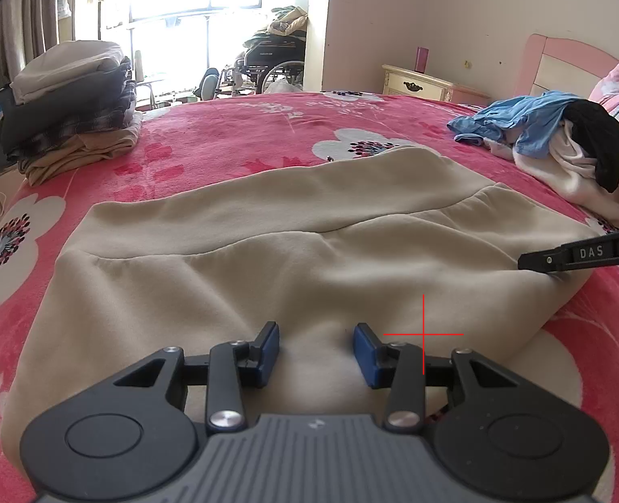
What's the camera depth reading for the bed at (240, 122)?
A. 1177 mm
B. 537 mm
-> B
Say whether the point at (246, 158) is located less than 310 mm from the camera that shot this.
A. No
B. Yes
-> A
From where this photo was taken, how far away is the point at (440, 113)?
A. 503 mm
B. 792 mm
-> B
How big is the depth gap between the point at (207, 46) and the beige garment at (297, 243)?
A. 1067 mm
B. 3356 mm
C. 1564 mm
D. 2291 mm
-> D
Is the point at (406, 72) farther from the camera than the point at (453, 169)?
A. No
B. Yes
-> B
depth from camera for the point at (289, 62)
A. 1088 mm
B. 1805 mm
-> B
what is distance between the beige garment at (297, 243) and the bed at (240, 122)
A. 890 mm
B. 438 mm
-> B
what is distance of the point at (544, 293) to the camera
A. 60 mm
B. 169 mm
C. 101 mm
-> B
